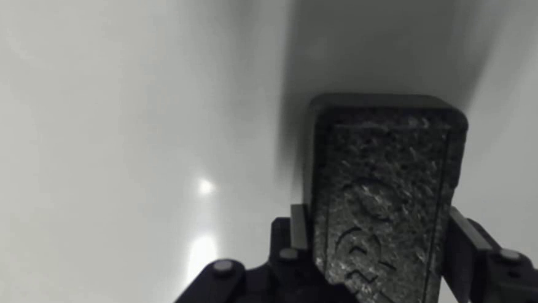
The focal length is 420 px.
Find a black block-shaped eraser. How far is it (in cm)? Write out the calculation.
Location: (384, 160)
Endpoints: (310, 195), (447, 219)
Apparent size = sqrt((447 - 310)^2 + (219 - 195)^2) = 139 px
Actual size: about 4.8 cm
Distance from the camera = focal length * actual size / apparent size = 420 * 4.8 / 139 = 14.5 cm
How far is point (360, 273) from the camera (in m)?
0.149
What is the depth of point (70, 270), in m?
0.183
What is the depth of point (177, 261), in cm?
18.8
